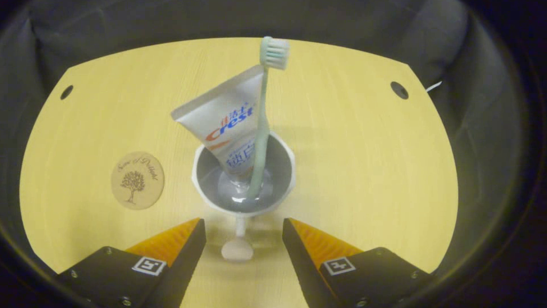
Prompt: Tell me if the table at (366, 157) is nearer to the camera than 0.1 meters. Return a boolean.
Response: false

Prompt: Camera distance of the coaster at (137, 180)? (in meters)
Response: 0.207 meters

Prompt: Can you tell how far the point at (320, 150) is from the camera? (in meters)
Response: 0.269 meters

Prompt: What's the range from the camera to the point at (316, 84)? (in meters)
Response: 0.318 meters

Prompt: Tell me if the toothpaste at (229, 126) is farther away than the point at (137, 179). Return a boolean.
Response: false

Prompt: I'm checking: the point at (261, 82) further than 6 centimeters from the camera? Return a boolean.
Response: true

